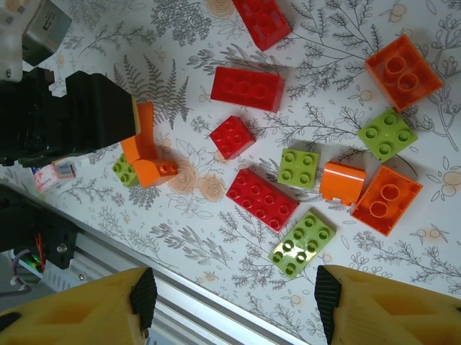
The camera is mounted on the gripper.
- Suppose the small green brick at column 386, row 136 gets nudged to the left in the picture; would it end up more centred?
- Yes
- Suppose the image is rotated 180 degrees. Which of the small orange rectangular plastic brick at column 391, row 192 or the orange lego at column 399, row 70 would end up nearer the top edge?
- The small orange rectangular plastic brick
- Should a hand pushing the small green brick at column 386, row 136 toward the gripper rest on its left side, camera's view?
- No
